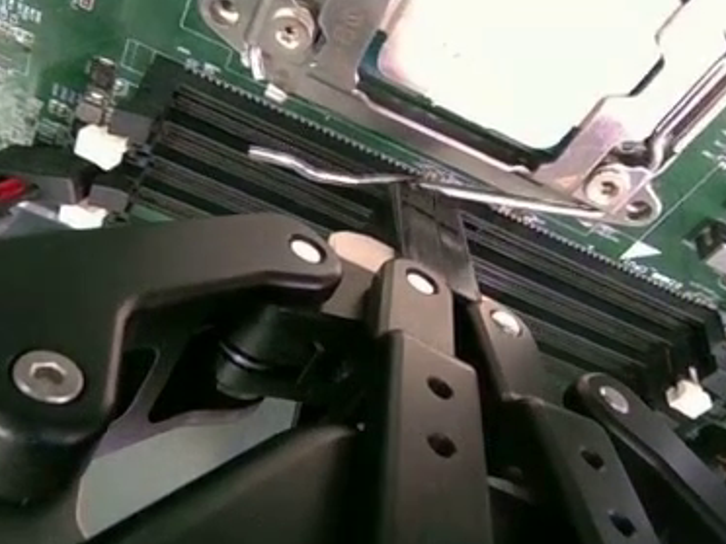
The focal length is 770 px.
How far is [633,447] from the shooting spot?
0.109m

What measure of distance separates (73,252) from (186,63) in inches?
2.98

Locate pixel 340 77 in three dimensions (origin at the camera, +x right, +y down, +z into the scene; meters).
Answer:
(-0.004, -0.036, 0.143)

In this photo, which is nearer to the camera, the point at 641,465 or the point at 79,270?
the point at 79,270

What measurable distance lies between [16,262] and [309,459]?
0.126ft

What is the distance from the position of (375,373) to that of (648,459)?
43 millimetres

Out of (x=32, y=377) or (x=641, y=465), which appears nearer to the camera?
(x=32, y=377)

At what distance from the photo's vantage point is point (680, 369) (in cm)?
18.3

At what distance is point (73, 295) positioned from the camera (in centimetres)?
8.3

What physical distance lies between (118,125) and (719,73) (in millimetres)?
108

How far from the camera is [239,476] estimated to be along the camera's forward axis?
0.077 meters

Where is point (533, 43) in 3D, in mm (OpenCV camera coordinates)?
(29, -39, 133)

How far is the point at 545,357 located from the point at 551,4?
9.8cm

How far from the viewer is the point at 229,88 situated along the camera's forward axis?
6.14 inches

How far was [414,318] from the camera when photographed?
0.110 meters

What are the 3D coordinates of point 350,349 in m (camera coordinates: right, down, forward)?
(-0.002, 0.011, 0.113)

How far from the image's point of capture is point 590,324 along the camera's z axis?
18.8cm

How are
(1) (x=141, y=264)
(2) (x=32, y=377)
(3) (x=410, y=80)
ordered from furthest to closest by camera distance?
(3) (x=410, y=80) → (1) (x=141, y=264) → (2) (x=32, y=377)

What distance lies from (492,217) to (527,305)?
0.028m

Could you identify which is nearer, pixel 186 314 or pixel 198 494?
pixel 198 494

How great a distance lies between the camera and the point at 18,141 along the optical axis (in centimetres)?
17.3

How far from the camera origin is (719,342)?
17.7 centimetres

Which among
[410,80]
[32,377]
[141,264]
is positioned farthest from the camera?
[410,80]
